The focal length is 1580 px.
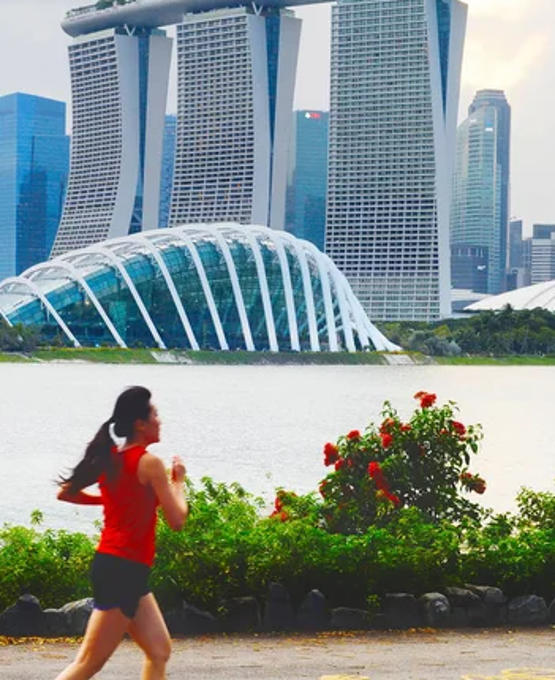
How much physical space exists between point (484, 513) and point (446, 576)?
9.62 ft

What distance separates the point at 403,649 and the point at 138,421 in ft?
15.3

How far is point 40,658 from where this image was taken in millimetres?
11265

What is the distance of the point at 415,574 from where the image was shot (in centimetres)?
1337

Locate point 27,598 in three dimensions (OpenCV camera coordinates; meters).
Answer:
(-1.96, 2.03, 12.34)

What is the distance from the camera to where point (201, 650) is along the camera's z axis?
38.6 ft

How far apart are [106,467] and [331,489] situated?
789 centimetres

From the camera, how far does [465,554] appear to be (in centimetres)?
1383

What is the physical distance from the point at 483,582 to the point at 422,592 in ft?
1.97

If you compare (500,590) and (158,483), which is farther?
(500,590)

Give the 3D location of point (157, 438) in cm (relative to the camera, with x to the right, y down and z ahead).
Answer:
(-62, 51, 819)

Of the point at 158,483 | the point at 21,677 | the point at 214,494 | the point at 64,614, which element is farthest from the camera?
the point at 214,494

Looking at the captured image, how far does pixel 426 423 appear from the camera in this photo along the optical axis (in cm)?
1604

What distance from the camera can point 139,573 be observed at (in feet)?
26.3

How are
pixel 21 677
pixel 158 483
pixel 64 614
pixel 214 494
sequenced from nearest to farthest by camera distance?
pixel 158 483
pixel 21 677
pixel 64 614
pixel 214 494

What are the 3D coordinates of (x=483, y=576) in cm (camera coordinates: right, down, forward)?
(178, 205, 1371)

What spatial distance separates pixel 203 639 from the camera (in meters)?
12.3

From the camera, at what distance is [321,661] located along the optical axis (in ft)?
37.0

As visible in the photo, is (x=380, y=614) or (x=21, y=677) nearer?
(x=21, y=677)

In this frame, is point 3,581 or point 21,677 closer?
point 21,677

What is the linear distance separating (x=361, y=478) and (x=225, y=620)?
11.4ft

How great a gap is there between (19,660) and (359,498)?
529 centimetres

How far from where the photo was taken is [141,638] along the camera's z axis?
812 centimetres
